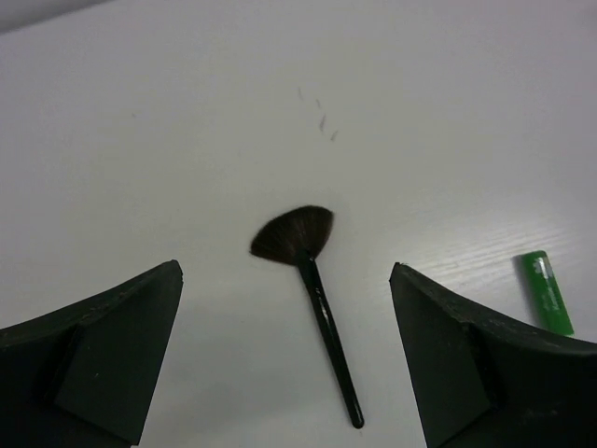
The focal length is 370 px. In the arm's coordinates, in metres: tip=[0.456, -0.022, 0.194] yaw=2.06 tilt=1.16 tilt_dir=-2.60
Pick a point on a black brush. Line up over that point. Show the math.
Black brush: pixel (293, 238)
Where the gripper would land: (316, 301)
Error right in the picture ~ -0.019 m
Error up in the picture ~ 0.054 m
Picture right, in the arm's axes = (cos(yaw), sin(yaw)) = (cos(2.06), sin(2.06)) = (-0.470, 0.883)
Picture up, in the arm's axes = (-sin(yaw), cos(yaw)) = (-0.883, -0.470)
Move = error right * picture right + error up * picture up = -0.019 * (-0.470, 0.883) + 0.054 * (-0.883, -0.470) = (-0.039, -0.042) m
New position = tip + move = (0.456, -0.022) + (-0.039, -0.042) = (0.417, -0.064) m
Distance to move = sqrt((-0.039)**2 + (-0.042)**2) = 0.057 m
Lined up before the move (within 0.02 m)? 0.057 >= 0.02, so no
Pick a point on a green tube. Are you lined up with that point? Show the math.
Green tube: pixel (535, 265)
Where the gripper would land: (316, 301)
Error right in the picture ~ 0.180 m
Error up in the picture ~ 0.024 m
Picture right, in the arm's axes = (cos(yaw), sin(yaw)) = (cos(2.06), sin(2.06)) = (-0.470, 0.883)
Picture up, in the arm's axes = (-sin(yaw), cos(yaw)) = (-0.883, -0.470)
Move = error right * picture right + error up * picture up = 0.180 * (-0.470, 0.883) + 0.024 * (-0.883, -0.470) = (-0.106, 0.148) m
New position = tip + move = (0.456, -0.022) + (-0.106, 0.148) = (0.350, 0.126) m
Distance to move = sqrt((-0.106)**2 + 0.148**2) = 0.182 m
Lined up (within 0.02 m)? 0.182 >= 0.02, so no
